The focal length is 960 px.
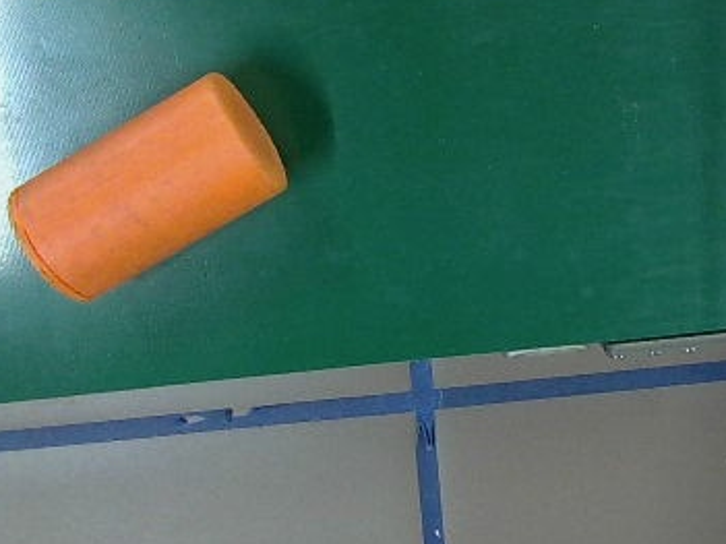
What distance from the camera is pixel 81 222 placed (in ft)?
1.103

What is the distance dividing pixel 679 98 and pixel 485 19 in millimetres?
77

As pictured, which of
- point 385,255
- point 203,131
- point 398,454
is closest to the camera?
point 203,131

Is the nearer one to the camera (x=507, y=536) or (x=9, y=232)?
(x=9, y=232)

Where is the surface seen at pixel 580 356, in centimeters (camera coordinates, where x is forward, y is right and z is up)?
(43.7, 10.0, -3.9)

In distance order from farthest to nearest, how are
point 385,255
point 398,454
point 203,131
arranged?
point 398,454
point 385,255
point 203,131

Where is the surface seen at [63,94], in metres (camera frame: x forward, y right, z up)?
(0.355, -0.105, 0.063)

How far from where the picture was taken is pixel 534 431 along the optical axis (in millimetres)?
449

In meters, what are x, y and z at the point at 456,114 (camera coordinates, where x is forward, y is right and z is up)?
(0.347, 0.034, 0.057)

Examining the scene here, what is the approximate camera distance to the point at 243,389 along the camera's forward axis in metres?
0.449

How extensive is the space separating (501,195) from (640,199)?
2.05 inches

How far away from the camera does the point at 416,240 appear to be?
35.8 cm

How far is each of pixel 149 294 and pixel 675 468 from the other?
0.844 ft

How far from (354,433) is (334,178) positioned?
0.146m

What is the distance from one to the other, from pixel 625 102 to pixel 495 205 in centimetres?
6.1

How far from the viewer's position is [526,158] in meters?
0.349

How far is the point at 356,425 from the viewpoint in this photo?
1.482 ft

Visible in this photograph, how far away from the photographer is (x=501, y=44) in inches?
13.40

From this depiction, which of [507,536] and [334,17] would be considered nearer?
[334,17]

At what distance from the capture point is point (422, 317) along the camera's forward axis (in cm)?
36.4

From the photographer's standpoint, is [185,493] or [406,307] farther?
[185,493]

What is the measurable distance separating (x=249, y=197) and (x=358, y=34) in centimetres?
7.0

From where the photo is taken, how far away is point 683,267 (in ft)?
1.164
